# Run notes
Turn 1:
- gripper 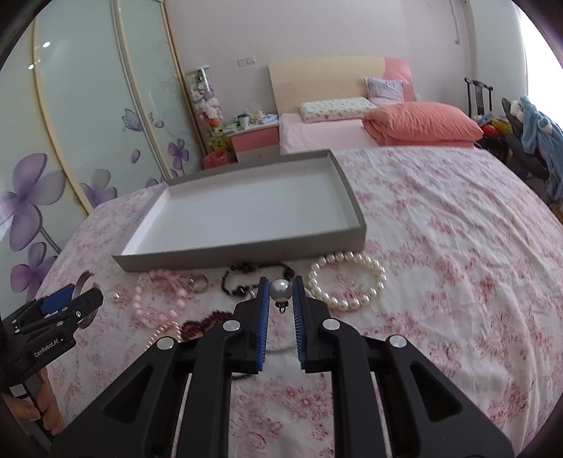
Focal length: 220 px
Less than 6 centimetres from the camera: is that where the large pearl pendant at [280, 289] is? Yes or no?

No.

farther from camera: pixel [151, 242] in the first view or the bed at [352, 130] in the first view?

The bed at [352, 130] in the first view.

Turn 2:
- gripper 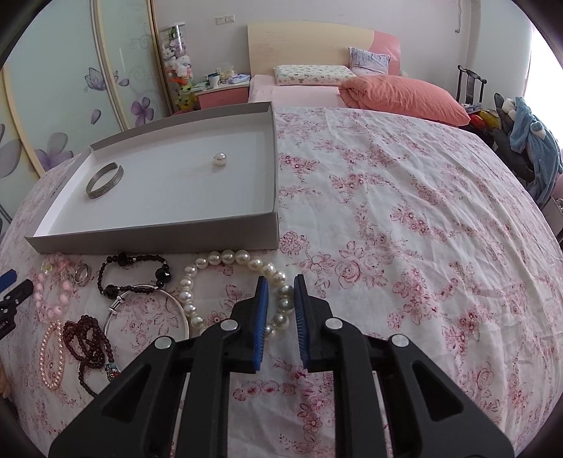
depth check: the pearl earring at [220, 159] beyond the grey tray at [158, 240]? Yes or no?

Yes.

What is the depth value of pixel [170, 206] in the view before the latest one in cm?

36.5 centimetres.

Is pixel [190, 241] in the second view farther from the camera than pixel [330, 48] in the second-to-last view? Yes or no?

No.

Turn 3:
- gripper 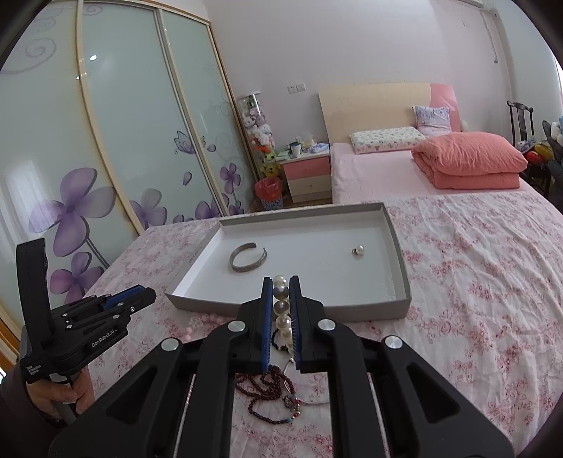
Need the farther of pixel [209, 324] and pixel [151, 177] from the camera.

Pixel [151, 177].

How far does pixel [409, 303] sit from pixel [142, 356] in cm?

34.6 centimetres.

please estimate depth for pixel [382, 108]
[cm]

168.1 centimetres.

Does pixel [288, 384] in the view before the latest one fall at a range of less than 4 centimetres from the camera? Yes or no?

No.

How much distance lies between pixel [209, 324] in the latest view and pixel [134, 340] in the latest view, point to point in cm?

14.3 centimetres.

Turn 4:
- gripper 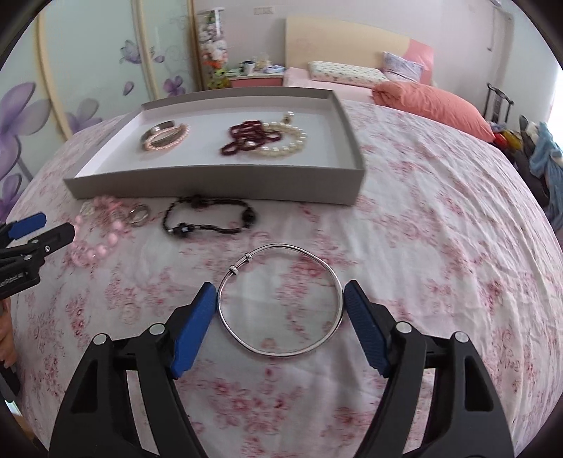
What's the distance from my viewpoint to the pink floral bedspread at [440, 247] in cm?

13.7 centimetres.

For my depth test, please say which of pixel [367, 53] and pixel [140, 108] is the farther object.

Pixel [367, 53].

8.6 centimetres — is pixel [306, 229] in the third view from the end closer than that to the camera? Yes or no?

No.

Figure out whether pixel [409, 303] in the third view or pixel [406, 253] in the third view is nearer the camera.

Pixel [409, 303] in the third view.

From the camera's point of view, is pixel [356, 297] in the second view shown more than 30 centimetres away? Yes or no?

No.

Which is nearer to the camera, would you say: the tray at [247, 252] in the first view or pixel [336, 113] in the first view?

The tray at [247, 252] in the first view.

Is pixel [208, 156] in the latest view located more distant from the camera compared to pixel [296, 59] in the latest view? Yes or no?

No.

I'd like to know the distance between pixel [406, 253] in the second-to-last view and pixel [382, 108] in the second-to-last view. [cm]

199.6 centimetres.

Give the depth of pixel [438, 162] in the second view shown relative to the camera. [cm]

21.5 centimetres.

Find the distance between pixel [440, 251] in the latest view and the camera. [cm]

13.4 centimetres.

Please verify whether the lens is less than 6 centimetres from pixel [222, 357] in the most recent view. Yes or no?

No.

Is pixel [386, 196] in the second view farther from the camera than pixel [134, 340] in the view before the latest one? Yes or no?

No.

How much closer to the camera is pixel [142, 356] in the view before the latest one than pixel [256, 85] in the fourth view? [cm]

132.1 centimetres.

